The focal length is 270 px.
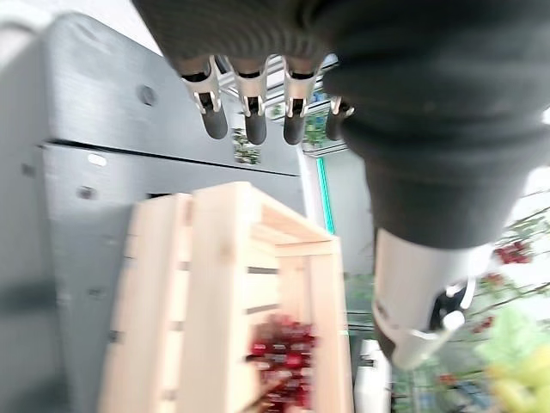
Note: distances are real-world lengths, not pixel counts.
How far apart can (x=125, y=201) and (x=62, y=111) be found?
0.100 m

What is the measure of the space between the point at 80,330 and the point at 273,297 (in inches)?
11.96

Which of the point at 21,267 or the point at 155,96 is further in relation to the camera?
the point at 155,96

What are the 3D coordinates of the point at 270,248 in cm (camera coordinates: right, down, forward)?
(-1.7, 5.2, 50.6)

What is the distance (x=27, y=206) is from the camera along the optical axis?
0.791 feet

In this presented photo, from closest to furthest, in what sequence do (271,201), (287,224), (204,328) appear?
(204,328)
(271,201)
(287,224)

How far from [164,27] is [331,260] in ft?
1.514

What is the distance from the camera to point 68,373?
0.798 feet

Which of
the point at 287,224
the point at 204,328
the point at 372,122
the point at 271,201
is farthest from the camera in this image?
the point at 287,224

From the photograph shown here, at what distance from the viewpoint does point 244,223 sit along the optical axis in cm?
25.4

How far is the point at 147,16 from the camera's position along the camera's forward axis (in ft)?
0.218

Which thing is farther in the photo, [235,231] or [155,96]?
[155,96]

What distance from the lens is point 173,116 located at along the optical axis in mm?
361

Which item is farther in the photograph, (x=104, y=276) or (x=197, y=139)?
(x=197, y=139)

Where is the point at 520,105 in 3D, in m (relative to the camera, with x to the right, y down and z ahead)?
(0.042, -0.020, 0.047)

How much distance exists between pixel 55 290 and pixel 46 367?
7.5 centimetres

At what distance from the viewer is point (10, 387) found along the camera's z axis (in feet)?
0.879

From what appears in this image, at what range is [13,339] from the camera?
26.4 cm

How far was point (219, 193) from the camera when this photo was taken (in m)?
0.264

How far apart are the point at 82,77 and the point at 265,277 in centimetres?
36.4

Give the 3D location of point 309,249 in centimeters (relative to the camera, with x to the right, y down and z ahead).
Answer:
(5.8, 5.5, 51.2)

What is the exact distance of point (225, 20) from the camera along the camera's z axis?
6.3cm

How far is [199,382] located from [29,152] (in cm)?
24.9
